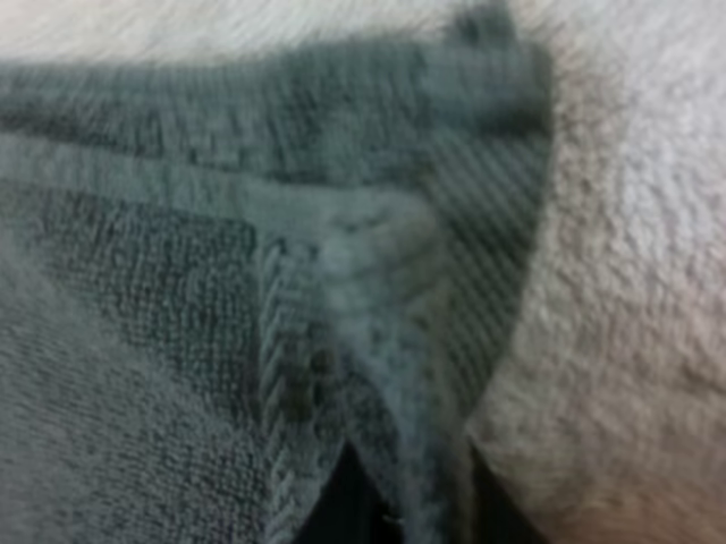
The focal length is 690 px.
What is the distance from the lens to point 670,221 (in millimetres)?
123

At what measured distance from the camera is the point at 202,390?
0.525 feet

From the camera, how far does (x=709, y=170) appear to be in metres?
0.123

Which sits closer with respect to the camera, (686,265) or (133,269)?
(686,265)

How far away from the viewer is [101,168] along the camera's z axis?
0.551ft

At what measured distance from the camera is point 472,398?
5.14 inches

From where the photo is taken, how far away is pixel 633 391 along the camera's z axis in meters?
0.122

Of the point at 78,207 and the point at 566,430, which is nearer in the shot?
the point at 566,430

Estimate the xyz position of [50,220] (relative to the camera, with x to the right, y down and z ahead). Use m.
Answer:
(-0.078, -0.015, 0.169)

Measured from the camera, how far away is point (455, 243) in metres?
0.137

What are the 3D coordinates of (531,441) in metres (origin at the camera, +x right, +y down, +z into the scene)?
(0.029, 0.029, 0.125)

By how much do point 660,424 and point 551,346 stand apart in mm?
22

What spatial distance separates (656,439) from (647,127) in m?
0.056

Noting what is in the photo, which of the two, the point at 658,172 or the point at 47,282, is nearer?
the point at 658,172

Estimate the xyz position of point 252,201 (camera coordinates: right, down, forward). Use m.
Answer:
(-0.027, -0.018, 0.155)

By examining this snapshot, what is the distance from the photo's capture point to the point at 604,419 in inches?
4.84

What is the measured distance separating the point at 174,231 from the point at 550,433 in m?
0.096

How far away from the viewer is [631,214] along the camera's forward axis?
4.94 inches

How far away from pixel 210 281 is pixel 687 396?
0.102 metres

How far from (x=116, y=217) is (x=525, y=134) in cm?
9.7

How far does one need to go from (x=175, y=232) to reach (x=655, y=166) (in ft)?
0.343
